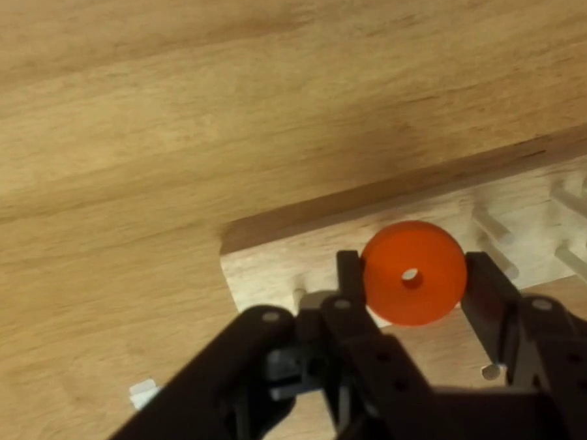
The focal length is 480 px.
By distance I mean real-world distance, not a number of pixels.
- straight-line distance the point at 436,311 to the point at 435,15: 4 inches
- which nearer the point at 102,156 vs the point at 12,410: the point at 102,156
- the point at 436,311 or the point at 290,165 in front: the point at 436,311
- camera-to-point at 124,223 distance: 8 inches
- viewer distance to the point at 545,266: 8 inches
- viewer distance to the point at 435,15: 7 inches
